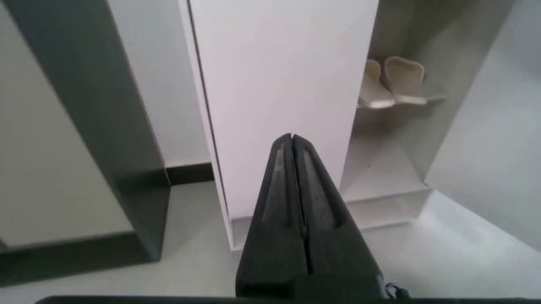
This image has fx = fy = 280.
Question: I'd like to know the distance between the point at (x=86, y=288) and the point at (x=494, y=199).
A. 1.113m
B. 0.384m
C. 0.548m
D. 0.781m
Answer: D. 0.781m

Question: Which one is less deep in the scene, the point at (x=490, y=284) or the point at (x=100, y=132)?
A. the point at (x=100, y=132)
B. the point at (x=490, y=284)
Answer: A. the point at (x=100, y=132)

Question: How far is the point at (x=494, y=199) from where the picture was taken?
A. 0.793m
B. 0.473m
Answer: B. 0.473m

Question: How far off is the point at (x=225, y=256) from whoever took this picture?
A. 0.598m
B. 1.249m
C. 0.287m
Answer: A. 0.598m

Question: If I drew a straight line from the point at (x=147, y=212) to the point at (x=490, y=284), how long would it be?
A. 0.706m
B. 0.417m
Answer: A. 0.706m

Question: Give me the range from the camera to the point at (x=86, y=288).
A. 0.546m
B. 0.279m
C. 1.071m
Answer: A. 0.546m

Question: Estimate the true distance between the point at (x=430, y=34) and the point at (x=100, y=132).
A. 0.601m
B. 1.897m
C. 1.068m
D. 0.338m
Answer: A. 0.601m

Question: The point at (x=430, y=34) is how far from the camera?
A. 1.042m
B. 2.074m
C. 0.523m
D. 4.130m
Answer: C. 0.523m

